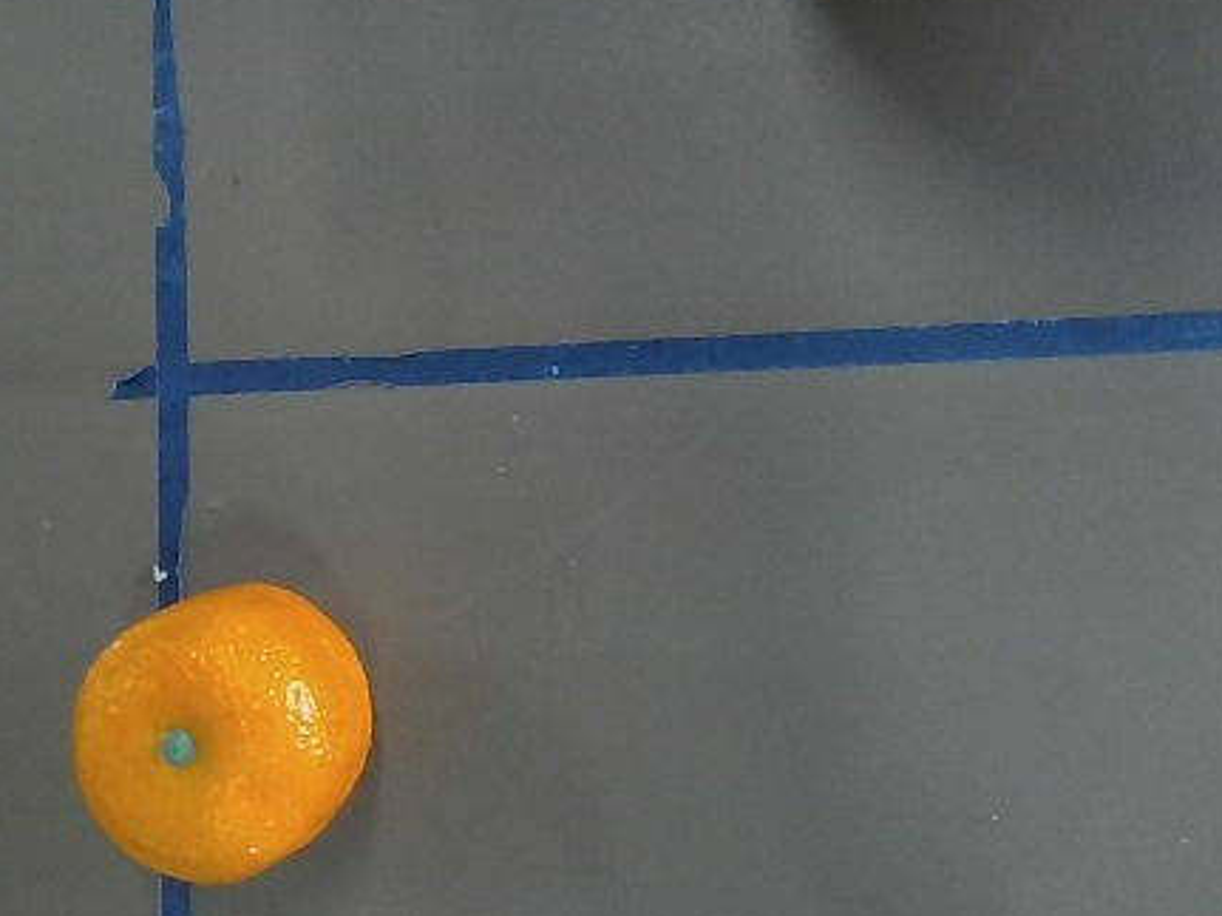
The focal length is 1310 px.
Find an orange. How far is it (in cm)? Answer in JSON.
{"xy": [222, 718], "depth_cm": 31.9}
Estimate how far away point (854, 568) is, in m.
0.351
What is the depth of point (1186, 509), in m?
0.338
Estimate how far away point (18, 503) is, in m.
0.393
